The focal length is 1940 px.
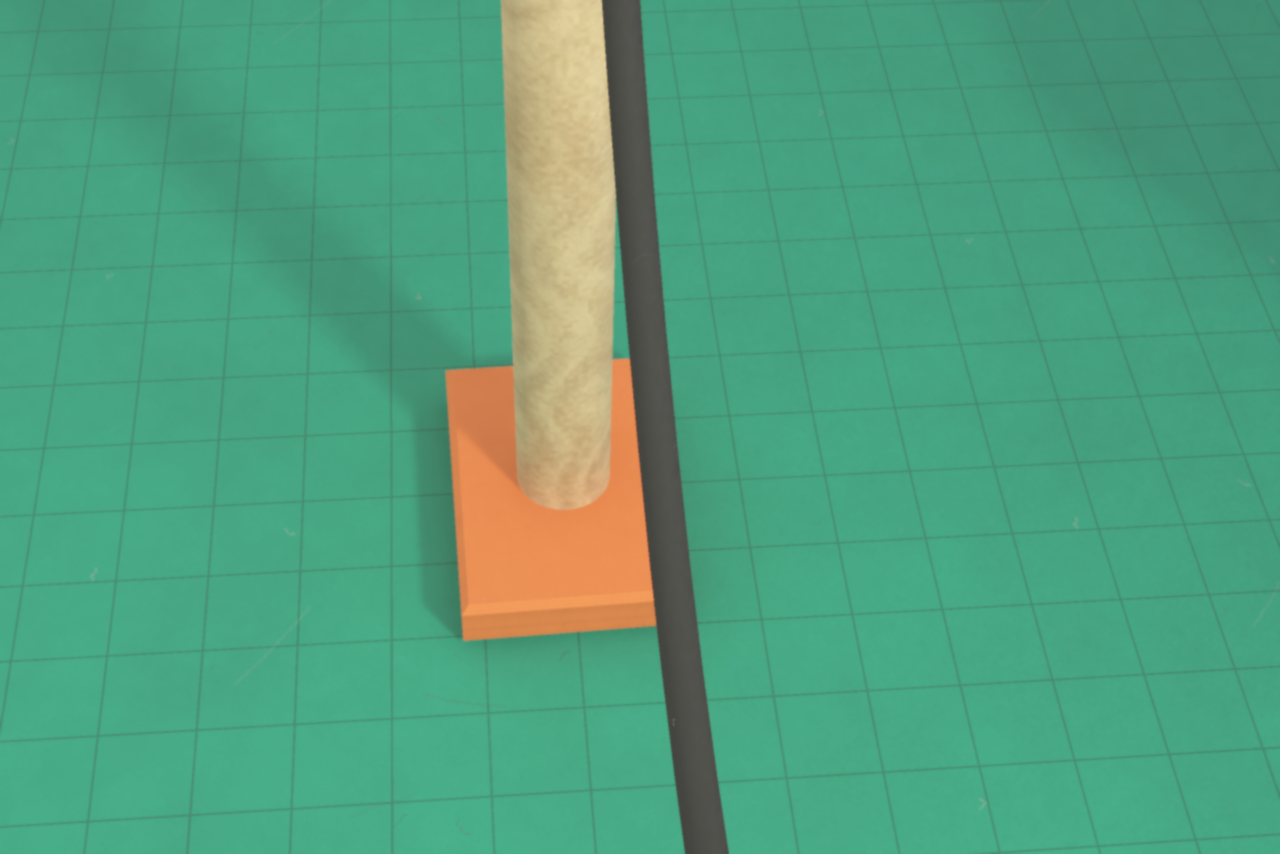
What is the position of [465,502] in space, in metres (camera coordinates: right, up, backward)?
(-0.047, -0.021, -0.529)

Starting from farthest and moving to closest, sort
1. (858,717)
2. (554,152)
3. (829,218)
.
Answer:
(829,218), (858,717), (554,152)

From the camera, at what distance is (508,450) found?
542 millimetres

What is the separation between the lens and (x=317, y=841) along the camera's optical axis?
1.559 ft

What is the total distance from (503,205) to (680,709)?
15.29 inches

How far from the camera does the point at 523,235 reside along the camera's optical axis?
1.501 ft

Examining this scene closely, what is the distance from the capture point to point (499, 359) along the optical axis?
1.921 feet

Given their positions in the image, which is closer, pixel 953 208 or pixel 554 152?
pixel 554 152

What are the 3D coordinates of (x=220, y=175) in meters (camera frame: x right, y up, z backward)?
(-0.138, 0.083, -0.638)

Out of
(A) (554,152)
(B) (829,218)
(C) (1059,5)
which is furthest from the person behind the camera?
(C) (1059,5)

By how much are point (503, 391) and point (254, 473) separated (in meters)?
0.075

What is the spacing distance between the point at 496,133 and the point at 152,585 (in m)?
0.210

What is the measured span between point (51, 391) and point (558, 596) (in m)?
0.174

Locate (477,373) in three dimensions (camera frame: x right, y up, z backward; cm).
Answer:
(-4.7, 1.5, -56.1)

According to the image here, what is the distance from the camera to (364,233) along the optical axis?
621 millimetres

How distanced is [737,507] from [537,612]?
0.073 meters

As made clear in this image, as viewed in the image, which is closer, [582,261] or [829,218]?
[582,261]

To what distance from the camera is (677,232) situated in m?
0.625

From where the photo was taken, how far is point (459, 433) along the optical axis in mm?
545

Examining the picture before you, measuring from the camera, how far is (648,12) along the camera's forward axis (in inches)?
27.70

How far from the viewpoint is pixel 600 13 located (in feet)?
1.346

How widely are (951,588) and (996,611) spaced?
1.4 centimetres
